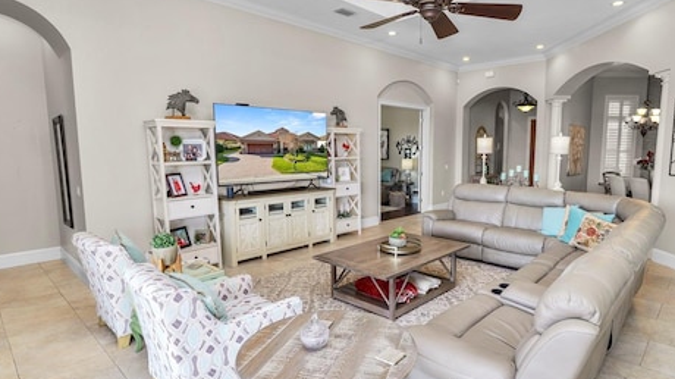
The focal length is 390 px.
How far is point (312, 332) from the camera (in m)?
1.69
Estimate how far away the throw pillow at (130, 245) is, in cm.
297.5
